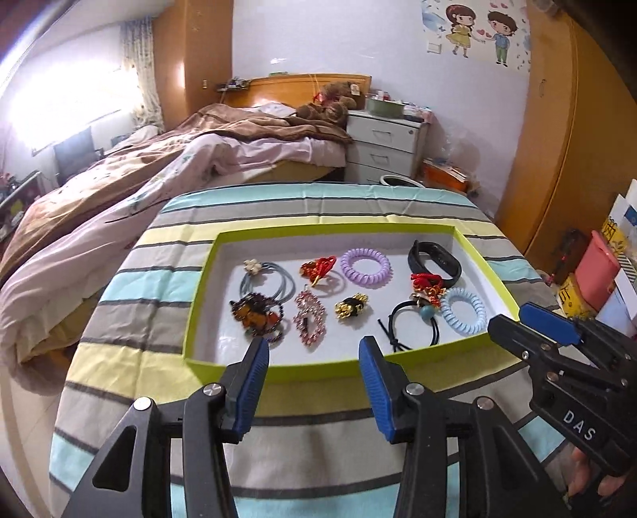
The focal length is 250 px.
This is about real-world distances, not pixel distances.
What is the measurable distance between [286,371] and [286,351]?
0.116 feet

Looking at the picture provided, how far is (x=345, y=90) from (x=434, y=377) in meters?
1.619

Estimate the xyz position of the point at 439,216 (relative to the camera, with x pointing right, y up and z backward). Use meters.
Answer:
(0.199, 0.100, -0.351)

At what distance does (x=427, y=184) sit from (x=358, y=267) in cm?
133.6

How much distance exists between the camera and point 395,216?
0.335 meters

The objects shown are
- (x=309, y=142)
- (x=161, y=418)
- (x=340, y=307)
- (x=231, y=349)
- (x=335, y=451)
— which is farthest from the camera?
(x=309, y=142)

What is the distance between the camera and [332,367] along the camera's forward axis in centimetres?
14.6

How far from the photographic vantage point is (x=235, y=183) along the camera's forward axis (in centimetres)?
76.6

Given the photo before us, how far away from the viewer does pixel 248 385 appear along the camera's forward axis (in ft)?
0.264

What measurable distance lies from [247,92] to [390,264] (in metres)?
2.312

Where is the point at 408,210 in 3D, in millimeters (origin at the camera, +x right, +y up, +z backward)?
(147, 109, -357)

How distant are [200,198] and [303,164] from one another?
0.772 meters

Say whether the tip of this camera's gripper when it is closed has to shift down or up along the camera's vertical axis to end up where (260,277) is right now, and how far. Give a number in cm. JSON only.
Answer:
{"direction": "up", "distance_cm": 3.6}

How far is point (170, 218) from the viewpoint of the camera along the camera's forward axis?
1.080 ft

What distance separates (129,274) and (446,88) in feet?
5.877

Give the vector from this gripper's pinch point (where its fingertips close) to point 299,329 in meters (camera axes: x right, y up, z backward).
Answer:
(-0.013, -0.005, -0.063)

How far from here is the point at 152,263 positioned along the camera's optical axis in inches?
9.66

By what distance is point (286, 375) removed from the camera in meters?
0.149

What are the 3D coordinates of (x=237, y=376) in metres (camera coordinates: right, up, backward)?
(-0.030, -0.036, -0.084)

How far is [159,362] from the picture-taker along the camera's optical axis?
16.0 centimetres

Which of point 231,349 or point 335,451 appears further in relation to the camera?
point 231,349

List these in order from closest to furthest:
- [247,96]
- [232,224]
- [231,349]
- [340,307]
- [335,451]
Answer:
[335,451] < [231,349] < [340,307] < [232,224] < [247,96]

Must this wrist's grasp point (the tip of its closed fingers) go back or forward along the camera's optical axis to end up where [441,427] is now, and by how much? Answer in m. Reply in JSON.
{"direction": "back", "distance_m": 0.075}

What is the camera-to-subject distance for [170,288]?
0.219 meters

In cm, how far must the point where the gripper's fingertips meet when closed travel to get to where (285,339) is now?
6.2

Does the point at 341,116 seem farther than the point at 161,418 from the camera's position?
Yes

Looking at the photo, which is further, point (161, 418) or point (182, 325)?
point (182, 325)
